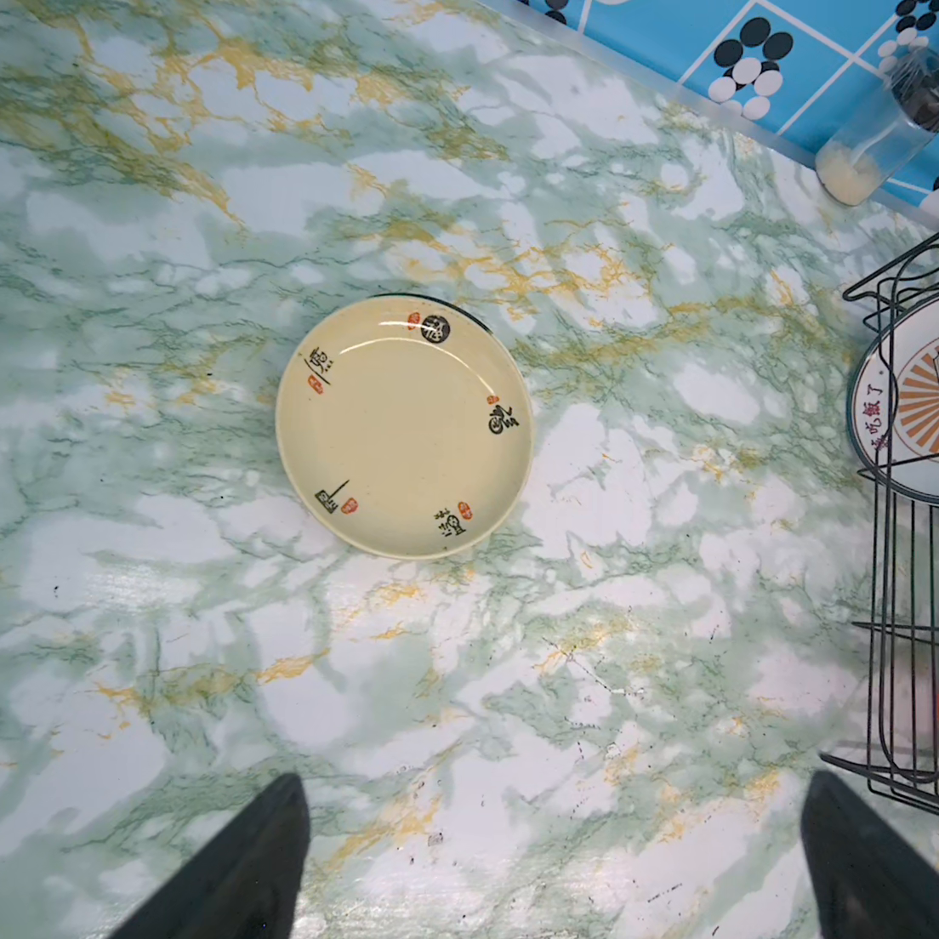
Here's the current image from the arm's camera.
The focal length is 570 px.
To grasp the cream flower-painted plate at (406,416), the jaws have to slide left.
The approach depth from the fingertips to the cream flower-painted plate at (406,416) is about 27 cm.
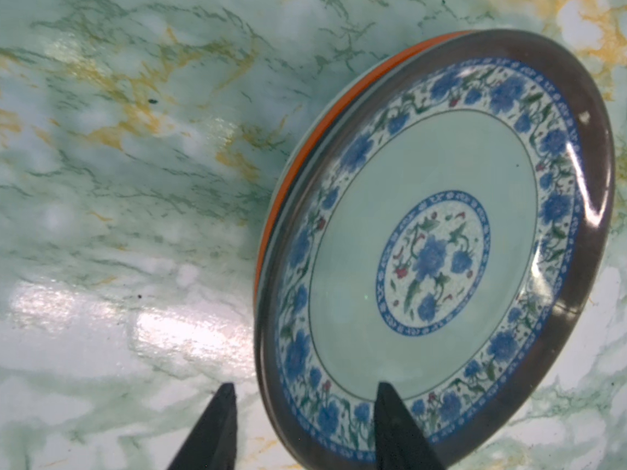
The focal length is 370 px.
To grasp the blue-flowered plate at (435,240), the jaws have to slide right.
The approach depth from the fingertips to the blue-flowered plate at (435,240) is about 6 cm.
